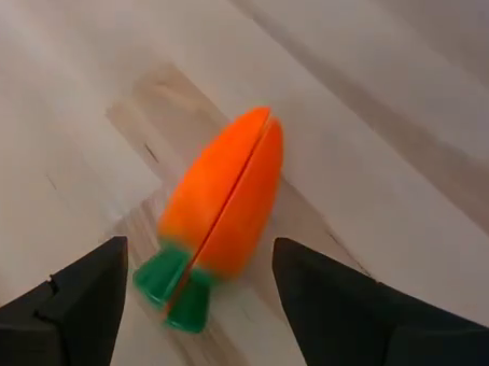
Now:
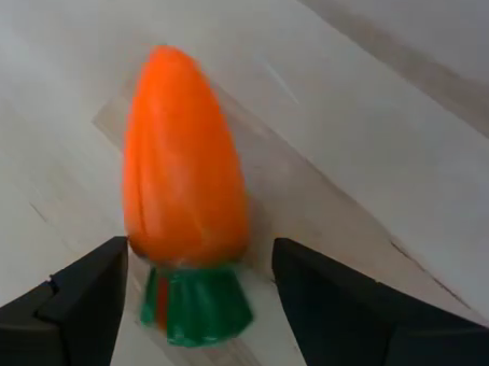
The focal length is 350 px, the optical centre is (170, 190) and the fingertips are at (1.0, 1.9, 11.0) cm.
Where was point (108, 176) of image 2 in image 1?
[115, 162]
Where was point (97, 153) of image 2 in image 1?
[104, 138]
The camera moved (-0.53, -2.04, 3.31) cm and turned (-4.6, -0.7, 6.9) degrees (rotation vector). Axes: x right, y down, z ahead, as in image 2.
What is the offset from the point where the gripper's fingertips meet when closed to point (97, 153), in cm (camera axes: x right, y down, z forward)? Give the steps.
Match in image 1: (104, 138)
Lens distortion: small
Without the rotation = (104, 138) rotated by (4.6, 0.7, -6.9) degrees = (100, 117)
Disparity in y = 117 - 153 = -36 px
Pixels from centre = 117 - 190 = -73 px
Depth = (focal length * move down - pixels from centre * move ahead) / disparity = (350 * (-2.04) - (-73) * 3.31) / (-36) = (-714 - (-241.63)) / (-36) = -472.37 / (-36) = 13.1 cm
Right of the camera = (x - centre x) * depth / focal length = (97 - 170) * 13.1 / 350 = -2.7 cm
Down from the camera = (y - centre y) * depth / focal length = (153 - 190) * 13.1 / 350 = -1.4 cm
From the fingertips = (right, down, depth) - fingertips = (-2.7, -1.4, 13.1) - (1.0, 1.9, 11.0) = (-3.7, -3.3, 2.1) cm
Would closing now pinch that exact spot? no
